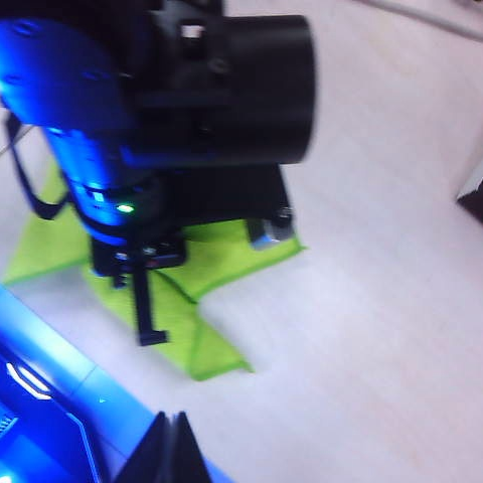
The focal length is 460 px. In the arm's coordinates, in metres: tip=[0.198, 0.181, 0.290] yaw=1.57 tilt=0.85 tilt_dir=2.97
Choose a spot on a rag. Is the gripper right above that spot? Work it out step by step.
Rag: pixel (212, 347)
Going straight down, the gripper lands at: (136, 383)
Offset right in the picture ≈ 0.057 m
Offset up in the picture ≈ 0.028 m
Picture right, in the arm's axes = (cos(yaw), sin(yaw)) = (cos(1.57), sin(1.57)) = (0.001, 1.000)
Picture up, in the arm's axes = (-sin(yaw), cos(yaw)) = (-1.000, 0.001)
Move = offset right × picture right + offset up × picture up = 0.057 × (0.001, 1.000) + 0.028 × (-1.000, 0.001) = (-0.028, 0.057) m
Target = tip + move = (0.198, 0.181) + (-0.028, 0.057) = (0.170, 0.238) m
Distance to move = √((-0.028)² + 0.057²) = 0.064 m
Lined up (within 0.02 m)? 0.064 ≥ 0.02, so no
